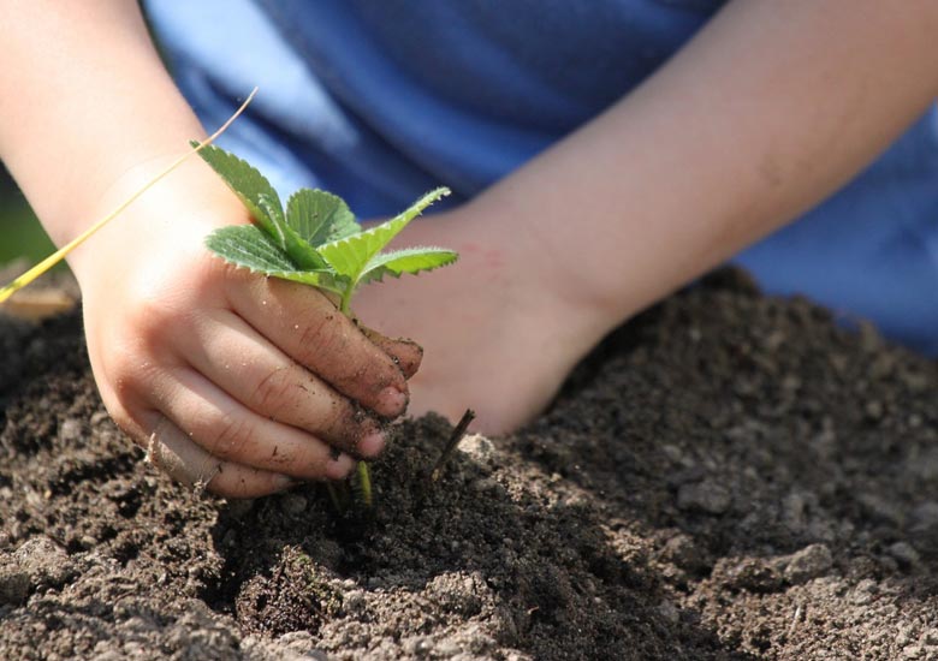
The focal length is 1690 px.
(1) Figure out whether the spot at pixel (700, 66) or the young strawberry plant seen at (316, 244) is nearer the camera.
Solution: the young strawberry plant seen at (316, 244)
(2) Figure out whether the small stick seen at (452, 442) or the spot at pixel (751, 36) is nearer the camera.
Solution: the small stick seen at (452, 442)
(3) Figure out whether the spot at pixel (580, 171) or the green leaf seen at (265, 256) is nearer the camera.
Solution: the green leaf seen at (265, 256)
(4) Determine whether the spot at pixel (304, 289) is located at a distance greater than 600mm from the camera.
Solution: no
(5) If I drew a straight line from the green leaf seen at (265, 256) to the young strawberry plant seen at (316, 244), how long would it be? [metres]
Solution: 0.026m
